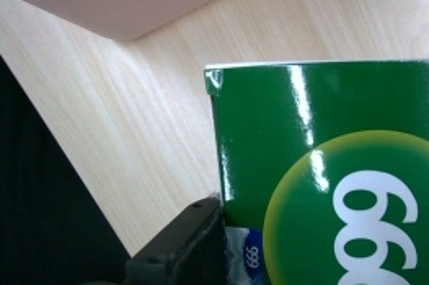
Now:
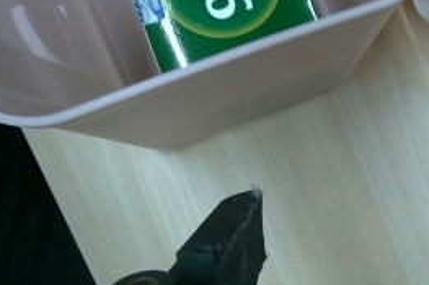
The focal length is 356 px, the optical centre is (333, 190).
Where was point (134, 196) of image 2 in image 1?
[103, 92]
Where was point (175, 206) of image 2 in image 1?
[143, 99]
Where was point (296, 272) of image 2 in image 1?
hidden
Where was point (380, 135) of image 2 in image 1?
[345, 12]
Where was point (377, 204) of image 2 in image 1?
hidden
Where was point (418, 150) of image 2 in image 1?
[387, 25]
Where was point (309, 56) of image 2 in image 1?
out of view
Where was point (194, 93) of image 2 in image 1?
out of view
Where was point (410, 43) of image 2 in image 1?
out of view
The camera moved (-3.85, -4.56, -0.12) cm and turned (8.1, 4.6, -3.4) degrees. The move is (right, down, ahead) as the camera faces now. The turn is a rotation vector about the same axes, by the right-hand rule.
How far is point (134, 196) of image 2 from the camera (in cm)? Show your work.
Same point in image 1: (103, 92)
Lens distortion: small
Without the rotation = (103, 92) rotated by (-8.1, -4.6, 3.4) degrees = (74, 126)
Parallax in y = 126 − 196 = -70 px
Pixels from centre = 126 − 190 = -64 px
Depth = (focal length × move down − pixels from centre × move ahead) ÷ parallax = (356 × (-4.56) − (-64) × (-0.12)) ÷ (-70) = (-1623.36 − 7.68) ÷ (-70) = -1631.04 ÷ (-70) = 23.3 cm
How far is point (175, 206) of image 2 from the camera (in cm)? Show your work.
Same point in image 1: (143, 99)
Lens distortion: small
Without the rotation = (143, 99) rotated by (-8.1, -4.6, 3.4) degrees = (115, 136)
Parallax in y = 136 − 206 = -70 px
Pixels from centre = 136 − 190 = -54 px
Depth = (focal length × move down − pixels from centre × move ahead) ÷ parallax = (356 × (-4.56) − (-54) × (-0.12)) ÷ (-70) = (-1623.36 − 6.48) ÷ (-70) = -1629.84 ÷ (-70) = 23.3 cm
